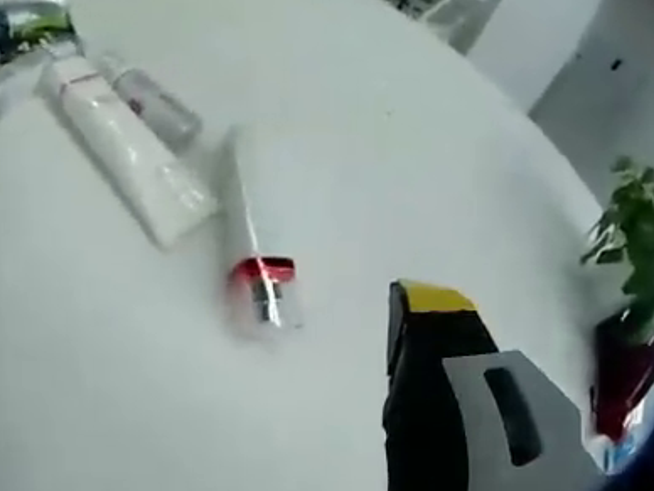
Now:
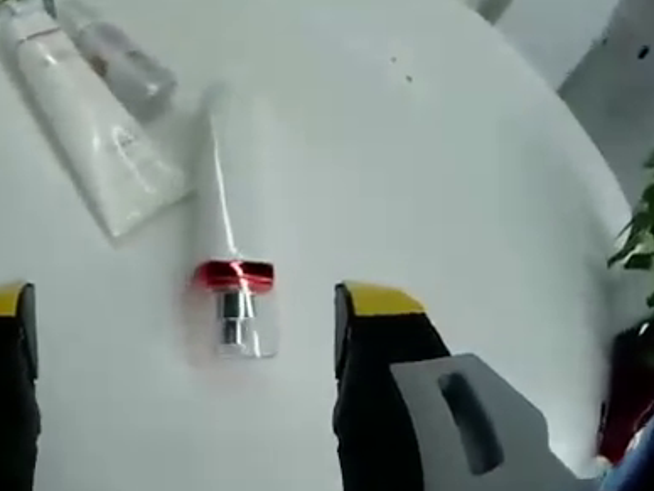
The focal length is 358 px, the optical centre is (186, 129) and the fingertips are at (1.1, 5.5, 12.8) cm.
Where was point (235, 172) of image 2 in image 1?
[261, 191]
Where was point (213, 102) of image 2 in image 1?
[237, 139]
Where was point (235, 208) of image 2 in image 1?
[259, 220]
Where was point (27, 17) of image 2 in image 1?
[66, 62]
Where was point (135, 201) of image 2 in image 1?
[180, 218]
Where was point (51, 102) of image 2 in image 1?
[99, 140]
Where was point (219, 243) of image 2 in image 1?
[247, 247]
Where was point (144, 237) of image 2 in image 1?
[187, 245]
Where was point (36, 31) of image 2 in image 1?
[77, 76]
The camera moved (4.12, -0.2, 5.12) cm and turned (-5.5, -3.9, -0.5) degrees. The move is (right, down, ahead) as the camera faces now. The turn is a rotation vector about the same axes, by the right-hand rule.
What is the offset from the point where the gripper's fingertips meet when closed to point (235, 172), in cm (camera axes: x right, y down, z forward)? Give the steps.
Match in image 1: (261, 191)
Lens distortion: small
Without the rotation = (261, 191) rotated by (5.5, 3.9, 0.5) degrees = (285, 158)
Disparity in x = 285 − 235 = 50 px
Pixels from centre = 285 − 186 = 99 px
Depth = (focal length × move right − pixels from centre × move ahead) / disparity = (358 × 4.12 − 99 × 5.12) / 50 = (1474.96 − 506.88) / 50 = 968.08 / 50 = 19.4 cm
Right of the camera = (x − centre x) × depth / focal length = (235 − 186) × 19.4 / 358 = 2.7 cm
Down from the camera = (y − centre y) × depth / focal length = (172 − 129) × 19.4 / 358 = 2.3 cm
Offset = (right, down, depth) − fingertips = (2.7, 2.3, 19.4) − (1.1, 5.5, 12.8) = (1.6, -3.2, 6.6) cm
Between the fingers? no
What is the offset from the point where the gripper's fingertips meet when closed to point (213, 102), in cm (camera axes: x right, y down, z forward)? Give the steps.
Match in image 1: (237, 139)
Lens distortion: small
Without the rotation = (237, 139) rotated by (5.5, 3.9, 0.5) degrees = (262, 105)
Disparity in x = 262 − 213 = 49 px
Pixels from centre = 262 − 186 = 76 px
Depth = (focal length × move right − pixels from centre × move ahead) / disparity = (358 × 4.12 − 76 × 5.12) / 49 = (1474.96 − 389.12) / 49 = 1085.84 / 49 = 22.2 cm
Right of the camera = (x − centre x) × depth / focal length = (213 − 186) × 22.2 / 358 = 1.7 cm
Down from the camera = (y − centre y) × depth / focal length = (102 − 129) × 22.2 / 358 = -1.7 cm
Offset = (right, down, depth) − fingertips = (1.7, -1.7, 22.2) − (1.1, 5.5, 12.8) = (0.6, -7.2, 9.4) cm
Between the fingers? no
